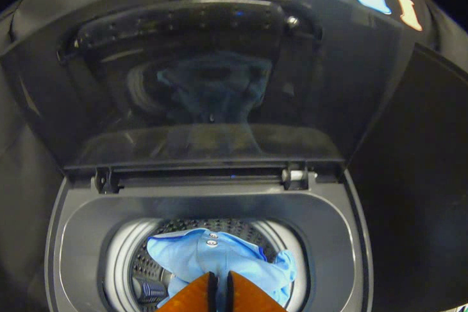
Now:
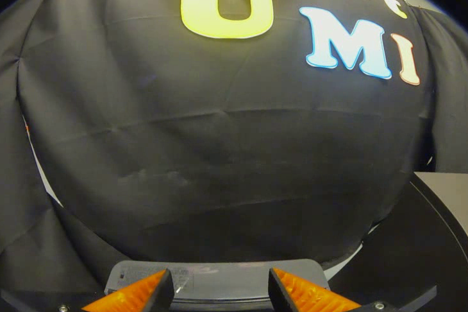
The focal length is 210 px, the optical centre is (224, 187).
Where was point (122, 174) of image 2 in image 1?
hidden
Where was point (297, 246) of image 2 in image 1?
hidden
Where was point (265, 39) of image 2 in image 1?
out of view
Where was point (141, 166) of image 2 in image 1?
hidden
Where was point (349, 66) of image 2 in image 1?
out of view
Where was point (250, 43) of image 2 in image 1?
out of view
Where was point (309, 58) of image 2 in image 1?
out of view
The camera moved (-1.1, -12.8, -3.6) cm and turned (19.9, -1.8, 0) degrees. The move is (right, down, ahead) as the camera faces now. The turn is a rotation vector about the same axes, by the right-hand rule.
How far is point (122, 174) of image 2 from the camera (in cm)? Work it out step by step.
Same point in image 1: hidden, so can't triangulate
Estimated depth ≈ 58.5 cm
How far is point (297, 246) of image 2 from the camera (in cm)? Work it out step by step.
Same point in image 1: hidden, so can't triangulate
Estimated depth ≈ 94.3 cm
